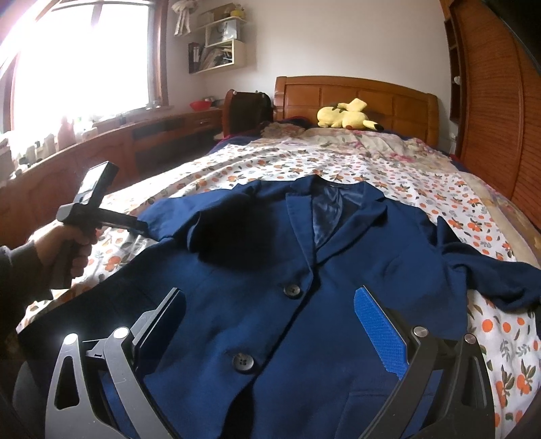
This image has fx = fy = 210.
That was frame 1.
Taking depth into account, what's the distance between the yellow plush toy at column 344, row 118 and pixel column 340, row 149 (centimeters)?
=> 56.1
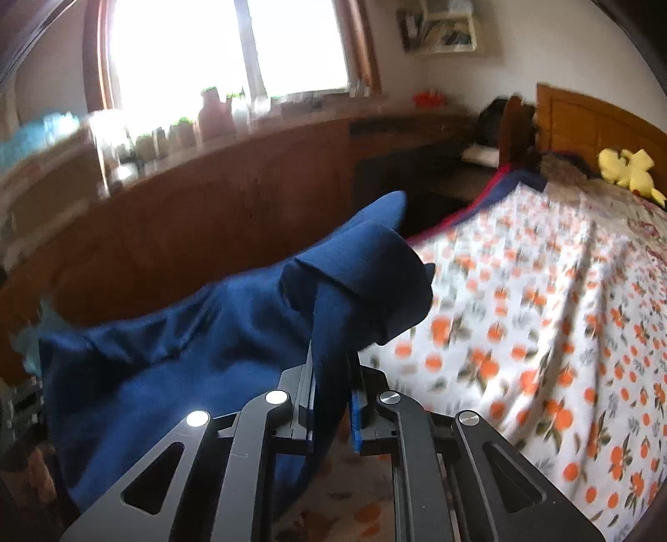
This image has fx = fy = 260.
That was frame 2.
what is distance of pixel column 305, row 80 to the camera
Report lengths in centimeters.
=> 112.9
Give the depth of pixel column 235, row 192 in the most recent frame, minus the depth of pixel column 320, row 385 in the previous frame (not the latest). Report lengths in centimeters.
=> 56.9
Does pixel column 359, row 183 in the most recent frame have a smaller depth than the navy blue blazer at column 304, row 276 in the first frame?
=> No.
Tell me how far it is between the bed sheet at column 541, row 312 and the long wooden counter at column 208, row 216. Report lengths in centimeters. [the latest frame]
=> 80.4
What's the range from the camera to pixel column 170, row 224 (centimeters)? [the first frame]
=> 35.1
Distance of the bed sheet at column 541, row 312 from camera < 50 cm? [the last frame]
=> Yes.
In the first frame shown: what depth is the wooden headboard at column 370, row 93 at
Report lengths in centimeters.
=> 132.7
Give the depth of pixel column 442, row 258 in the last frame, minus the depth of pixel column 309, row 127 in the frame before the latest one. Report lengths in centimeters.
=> -109.9
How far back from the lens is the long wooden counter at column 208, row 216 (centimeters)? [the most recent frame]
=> 67.2
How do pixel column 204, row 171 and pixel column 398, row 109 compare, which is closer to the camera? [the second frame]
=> pixel column 204, row 171
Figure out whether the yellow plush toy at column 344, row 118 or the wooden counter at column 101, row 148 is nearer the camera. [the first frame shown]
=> wooden counter
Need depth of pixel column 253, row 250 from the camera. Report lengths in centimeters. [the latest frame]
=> 81.6
